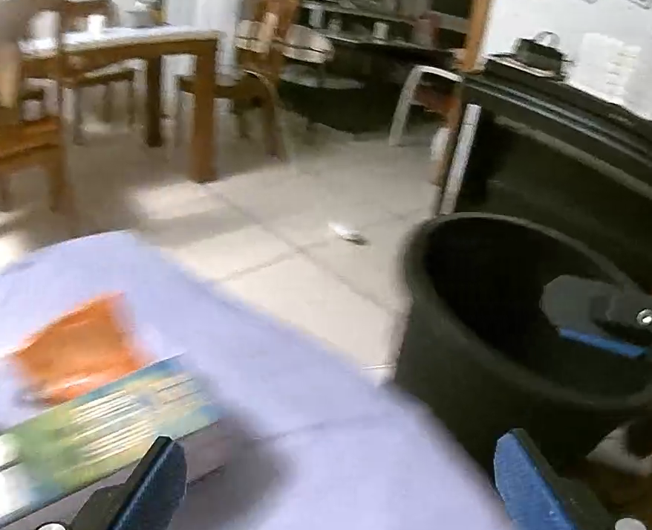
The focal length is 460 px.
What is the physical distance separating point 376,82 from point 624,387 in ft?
10.25

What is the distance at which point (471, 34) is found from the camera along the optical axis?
2.15 meters

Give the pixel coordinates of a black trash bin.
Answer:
[470,314]

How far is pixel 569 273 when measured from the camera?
1.474 feet

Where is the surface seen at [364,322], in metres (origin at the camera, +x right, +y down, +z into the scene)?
(0.125, 0.185, 1.463)

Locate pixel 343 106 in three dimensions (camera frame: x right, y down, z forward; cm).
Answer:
(11.5, -111.5, 309.5)

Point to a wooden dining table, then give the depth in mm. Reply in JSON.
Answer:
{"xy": [143, 54], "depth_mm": 1712}

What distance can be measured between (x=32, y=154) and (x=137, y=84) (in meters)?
1.82

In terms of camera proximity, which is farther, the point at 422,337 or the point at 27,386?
the point at 422,337

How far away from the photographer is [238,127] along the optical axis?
2946mm

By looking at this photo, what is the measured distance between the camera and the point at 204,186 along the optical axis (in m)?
2.19

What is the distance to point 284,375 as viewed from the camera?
25.5 cm

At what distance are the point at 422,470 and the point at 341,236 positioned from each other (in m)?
1.73

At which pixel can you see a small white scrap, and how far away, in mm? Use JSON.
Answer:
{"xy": [349, 233], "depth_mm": 1915}

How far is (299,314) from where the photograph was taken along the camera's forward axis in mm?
1453

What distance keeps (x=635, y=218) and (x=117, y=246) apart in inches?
69.70

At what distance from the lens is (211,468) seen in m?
0.19

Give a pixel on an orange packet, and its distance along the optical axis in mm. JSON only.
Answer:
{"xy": [76, 344], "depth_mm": 204}

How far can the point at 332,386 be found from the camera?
0.25m

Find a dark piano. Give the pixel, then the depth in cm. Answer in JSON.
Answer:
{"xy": [589, 143], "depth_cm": 143.6}

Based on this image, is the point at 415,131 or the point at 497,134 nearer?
the point at 497,134

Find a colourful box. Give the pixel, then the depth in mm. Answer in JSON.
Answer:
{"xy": [106, 441], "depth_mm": 157}

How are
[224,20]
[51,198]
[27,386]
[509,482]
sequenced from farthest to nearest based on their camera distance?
[224,20], [51,198], [27,386], [509,482]
